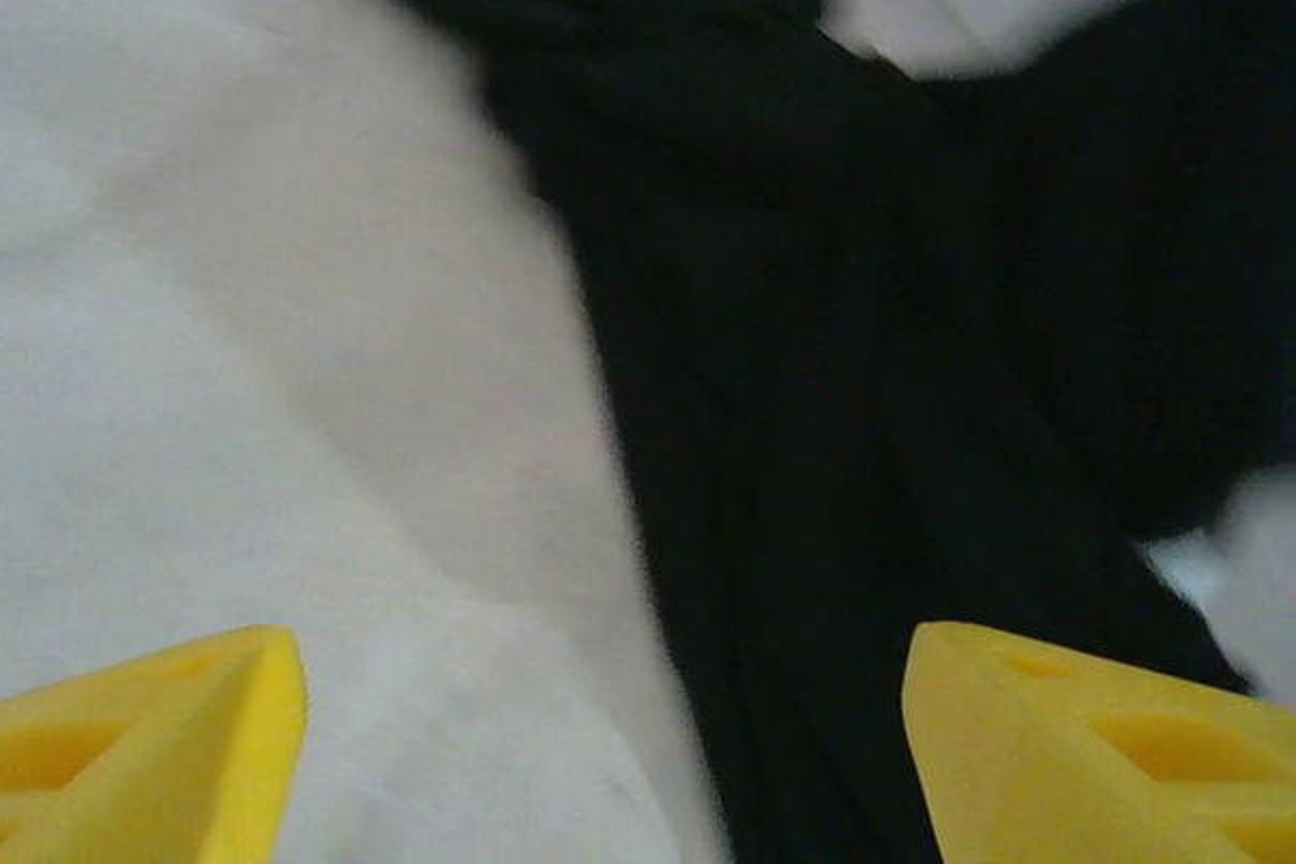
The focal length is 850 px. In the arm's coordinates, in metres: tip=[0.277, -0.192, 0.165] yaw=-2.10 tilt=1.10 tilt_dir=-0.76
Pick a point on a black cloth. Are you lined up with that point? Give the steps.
Black cloth: pixel (840, 316)
Spot straight below the gripper: (362, 807)
Gap right in the picture ≈ 0.136 m
Gap up in the picture ≈ 0.155 m
Picture right, in the arm's axes = (cos(yaw), sin(yaw)) = (cos(-2.10), sin(-2.10)) = (-0.505, -0.863)
Picture up, in the arm's axes = (-sin(yaw), cos(yaw)) = (0.863, -0.505)
Move = gap right * picture right + gap up * picture up = 0.136 * (-0.505, -0.863) + 0.155 * (0.863, -0.505) = (0.065, -0.196) m
New position = tip + move = (0.277, -0.192) + (0.065, -0.196) = (0.342, -0.388) m
Length of the move = sqrt(0.065^2 + (-0.196)^2) = 0.206 m
Lined up (within 0.02 m)? 0.206 >= 0.02, so no
